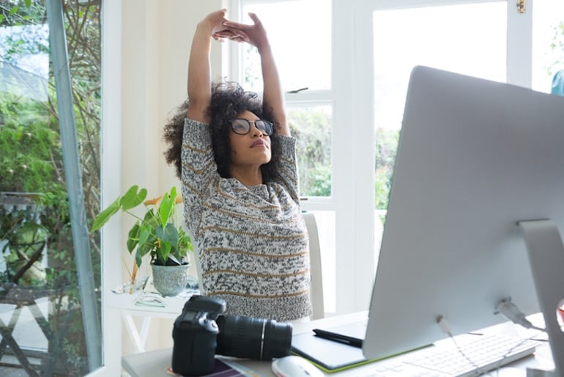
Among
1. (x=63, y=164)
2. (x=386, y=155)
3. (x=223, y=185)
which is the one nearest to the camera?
(x=223, y=185)

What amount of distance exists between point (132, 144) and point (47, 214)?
55cm

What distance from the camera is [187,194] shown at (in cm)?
147

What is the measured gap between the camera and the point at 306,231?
59.2 inches

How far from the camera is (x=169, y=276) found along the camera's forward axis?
1907 mm

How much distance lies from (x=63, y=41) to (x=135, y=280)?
1.05 metres

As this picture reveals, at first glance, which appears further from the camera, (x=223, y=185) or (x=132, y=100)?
(x=132, y=100)

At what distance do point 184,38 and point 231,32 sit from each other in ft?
2.44

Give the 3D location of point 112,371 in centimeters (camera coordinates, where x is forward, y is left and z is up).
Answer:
(226, 79, -85)

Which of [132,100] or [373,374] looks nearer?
[373,374]

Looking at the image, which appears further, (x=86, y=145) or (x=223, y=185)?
(x=86, y=145)

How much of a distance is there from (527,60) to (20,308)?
2349 millimetres

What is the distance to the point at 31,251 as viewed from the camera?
6.04 feet

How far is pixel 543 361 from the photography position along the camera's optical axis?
87cm

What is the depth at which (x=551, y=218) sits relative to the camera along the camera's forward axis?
2.36 feet

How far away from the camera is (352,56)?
2.36 metres

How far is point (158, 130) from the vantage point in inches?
93.7

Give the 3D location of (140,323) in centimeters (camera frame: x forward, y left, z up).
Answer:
(235, 69, -65)

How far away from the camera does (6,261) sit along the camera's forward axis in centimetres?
172

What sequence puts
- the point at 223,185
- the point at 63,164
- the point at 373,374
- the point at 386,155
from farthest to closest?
the point at 386,155
the point at 63,164
the point at 223,185
the point at 373,374

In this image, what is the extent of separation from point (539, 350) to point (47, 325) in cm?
176

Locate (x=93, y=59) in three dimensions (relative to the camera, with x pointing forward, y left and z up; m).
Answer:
(2.16, 0.84, 0.57)

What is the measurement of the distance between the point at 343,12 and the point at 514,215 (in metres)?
1.90
